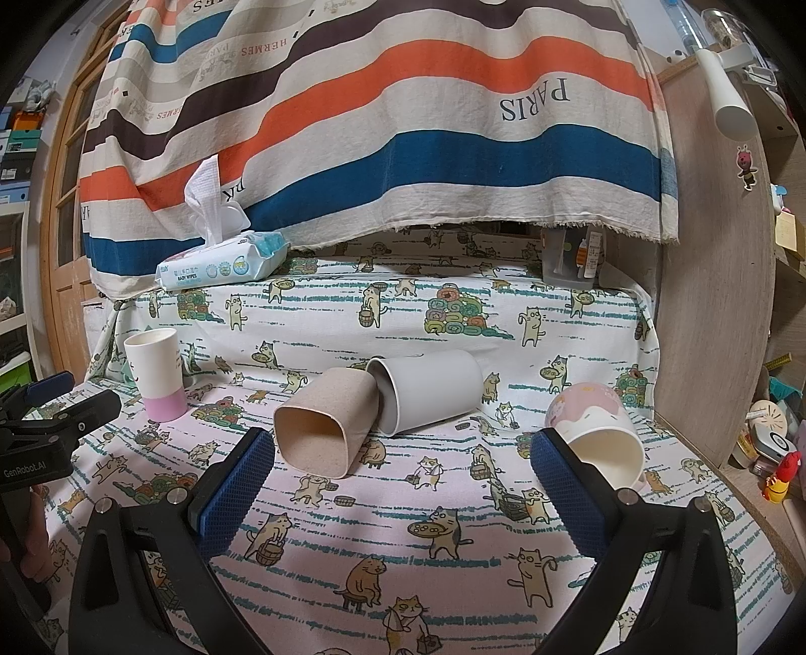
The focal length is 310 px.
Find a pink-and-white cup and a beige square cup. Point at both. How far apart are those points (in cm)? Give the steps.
Pink-and-white cup: at (589, 414), depth: about 19.8 cm
Beige square cup: at (323, 426), depth: about 29.9 cm
Difference in the image plane: about 22.3 cm
Depth difference = 29.9 - 19.8 = 10.1 cm
Total distance = sqrt(difference in the image plane^2 + depth difference^2) = sqrt(22.3^2 + 10.1^2) = 24.5 cm
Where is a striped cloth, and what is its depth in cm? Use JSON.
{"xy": [348, 119], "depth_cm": 33.4}
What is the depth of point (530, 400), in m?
0.38
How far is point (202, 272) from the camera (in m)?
0.37
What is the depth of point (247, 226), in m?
0.43
